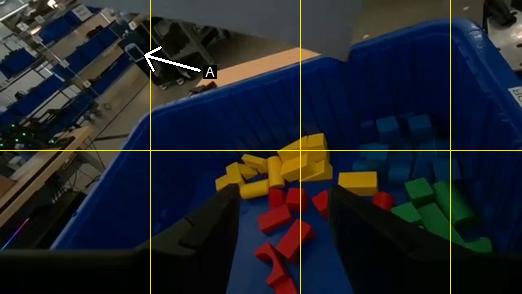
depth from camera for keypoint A 3.41 meters
